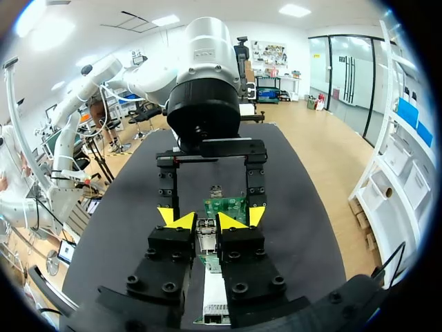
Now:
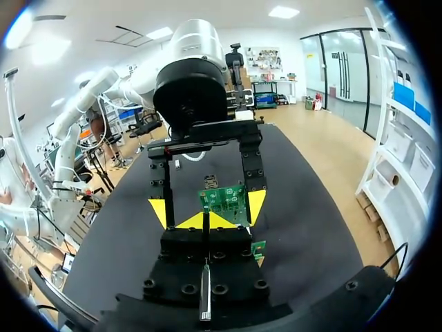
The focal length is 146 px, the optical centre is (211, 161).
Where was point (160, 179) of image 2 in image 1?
[169, 189]
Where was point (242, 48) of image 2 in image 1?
[249, 41]
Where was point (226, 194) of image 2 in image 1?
[229, 203]
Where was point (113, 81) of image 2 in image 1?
[117, 71]
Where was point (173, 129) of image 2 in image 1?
[182, 140]
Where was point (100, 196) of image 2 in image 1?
[97, 182]
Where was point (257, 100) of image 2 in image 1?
[260, 94]
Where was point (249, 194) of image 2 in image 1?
[250, 208]
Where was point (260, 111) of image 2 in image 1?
[261, 105]
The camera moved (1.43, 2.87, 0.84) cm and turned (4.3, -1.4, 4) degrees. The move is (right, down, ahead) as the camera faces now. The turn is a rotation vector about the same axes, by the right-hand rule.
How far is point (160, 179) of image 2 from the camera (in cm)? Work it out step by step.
Match in image 1: (169, 189)
Lens distortion: small
With the camera's turn undone = (169, 189) rotated by (-4.3, 1.4, -4) degrees = (175, 203)
Shift in y = 203 - 179 = 24 px
Pixels from centre = 203 - 161 = 42 px
Depth = (focal length * move down - pixels from centre * move ahead) / shift = (146 * 2.87 - 42 * 0.84) / 24 = (419.02 - 35.28) / 24 = 383.74 / 24 = 16.0 cm
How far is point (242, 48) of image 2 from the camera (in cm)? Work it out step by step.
Match in image 1: (249, 41)
Lens distortion: too large to triangulate
Depth: about 305.7 cm
